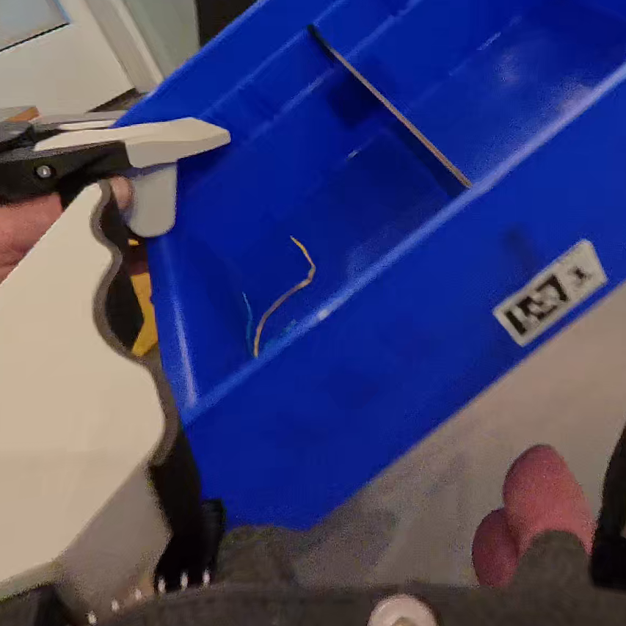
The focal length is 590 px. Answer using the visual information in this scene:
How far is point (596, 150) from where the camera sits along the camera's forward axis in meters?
0.15

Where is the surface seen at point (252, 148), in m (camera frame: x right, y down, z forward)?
(-0.031, -0.098, 0.336)

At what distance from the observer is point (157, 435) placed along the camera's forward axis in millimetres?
77

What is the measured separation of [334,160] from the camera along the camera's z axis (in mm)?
345

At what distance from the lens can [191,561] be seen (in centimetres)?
16.6

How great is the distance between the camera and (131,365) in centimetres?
8.6

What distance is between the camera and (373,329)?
0.17 metres

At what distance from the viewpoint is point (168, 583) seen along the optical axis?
0.15 metres

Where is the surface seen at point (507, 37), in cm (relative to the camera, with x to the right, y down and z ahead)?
(11.5, -16.2, 31.1)

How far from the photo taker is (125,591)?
75mm

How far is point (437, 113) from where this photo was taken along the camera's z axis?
316 millimetres

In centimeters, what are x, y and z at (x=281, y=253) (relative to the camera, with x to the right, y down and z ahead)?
(-1.4, -3.8, 34.1)
